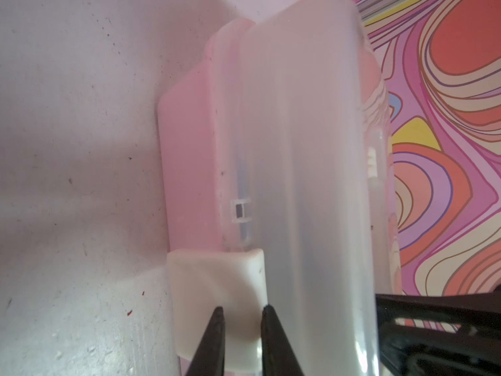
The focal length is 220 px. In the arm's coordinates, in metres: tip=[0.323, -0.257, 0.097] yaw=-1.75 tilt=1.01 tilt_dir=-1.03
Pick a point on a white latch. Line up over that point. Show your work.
White latch: at (213, 281)
Going straight down, the gripper lands at: (237, 322)
Gap right in the image: about -0.003 m
Gap up in the image: about 0.015 m
Image right, in the arm's axes = (cos(yaw), sin(yaw)) = (cos(-1.75), sin(-1.75)) = (-0.178, -0.984)
Image up, in the arm's axes = (-sin(yaw), cos(yaw)) = (0.984, -0.178)
Move = gap right * image right + gap up * image up = -0.003 * (-0.178, -0.984) + 0.015 * (0.984, -0.178) = (0.015, 0.000) m
New position = tip + move = (0.323, -0.257) + (0.015, 0.000) = (0.338, -0.257) m
Length of the move = sqrt(0.015^2 + 0.000^2) = 0.015 m
Lined up before moving (within 0.02 m)? 0.015 < 0.02, so yes
